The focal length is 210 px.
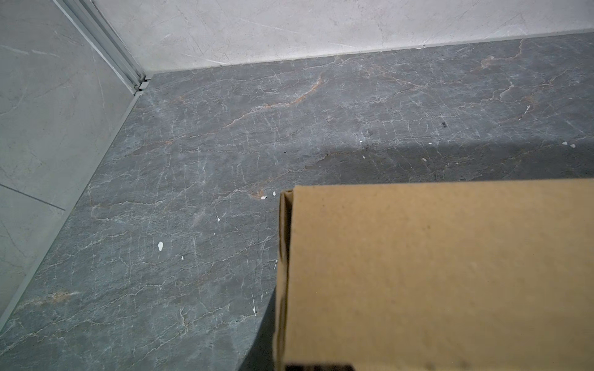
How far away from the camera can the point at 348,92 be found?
0.332 metres

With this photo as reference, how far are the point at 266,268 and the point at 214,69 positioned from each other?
0.367m

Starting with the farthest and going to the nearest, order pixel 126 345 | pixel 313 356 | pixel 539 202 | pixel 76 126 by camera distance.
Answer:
1. pixel 76 126
2. pixel 126 345
3. pixel 539 202
4. pixel 313 356

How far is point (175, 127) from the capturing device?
34.0 cm

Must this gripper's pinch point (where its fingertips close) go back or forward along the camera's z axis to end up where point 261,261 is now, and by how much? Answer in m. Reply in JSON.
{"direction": "forward", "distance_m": 0.128}

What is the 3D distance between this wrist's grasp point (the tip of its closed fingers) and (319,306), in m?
0.048

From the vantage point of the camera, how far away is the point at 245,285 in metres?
0.212

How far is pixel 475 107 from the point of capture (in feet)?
0.948

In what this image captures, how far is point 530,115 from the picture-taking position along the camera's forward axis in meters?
0.272

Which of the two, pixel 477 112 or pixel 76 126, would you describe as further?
pixel 76 126

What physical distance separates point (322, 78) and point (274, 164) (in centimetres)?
17.6

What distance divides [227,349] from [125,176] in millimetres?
263

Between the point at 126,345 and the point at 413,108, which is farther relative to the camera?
the point at 413,108

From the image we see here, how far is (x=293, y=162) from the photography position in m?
0.279

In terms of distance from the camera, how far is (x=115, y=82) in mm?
433

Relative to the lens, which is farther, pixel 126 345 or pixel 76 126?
pixel 76 126

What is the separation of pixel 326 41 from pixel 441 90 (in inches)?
8.54

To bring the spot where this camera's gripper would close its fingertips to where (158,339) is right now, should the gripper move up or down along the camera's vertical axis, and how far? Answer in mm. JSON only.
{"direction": "down", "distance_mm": 95}

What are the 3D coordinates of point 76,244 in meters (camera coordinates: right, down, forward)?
(-0.272, 0.080, 0.257)

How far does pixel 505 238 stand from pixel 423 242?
2.4 cm

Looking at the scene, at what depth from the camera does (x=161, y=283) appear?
223 millimetres

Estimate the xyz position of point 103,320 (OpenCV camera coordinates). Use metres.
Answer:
(-0.197, 0.138, 0.212)

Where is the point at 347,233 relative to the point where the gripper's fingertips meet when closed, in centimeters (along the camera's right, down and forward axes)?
(1.6, -3.4, -3.1)

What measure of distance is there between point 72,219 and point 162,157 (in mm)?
130

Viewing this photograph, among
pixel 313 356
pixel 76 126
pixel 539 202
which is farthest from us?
pixel 76 126

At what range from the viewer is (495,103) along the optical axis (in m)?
0.288

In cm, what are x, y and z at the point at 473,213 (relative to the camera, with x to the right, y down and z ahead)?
(5.5, 1.1, 6.5)
